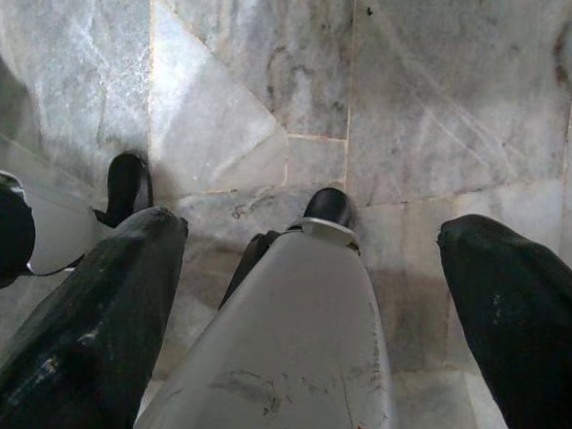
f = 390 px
1. How far does the camera sit from the surface at (515, 214)?
585 millimeters
2. I need to know: is the surface at (69, 120) over 300 millimeters from the camera? True or false?
True
3. I need to know which is nearer the camera, the surface at (74, 238) or the surface at (352, 16).
The surface at (74, 238)
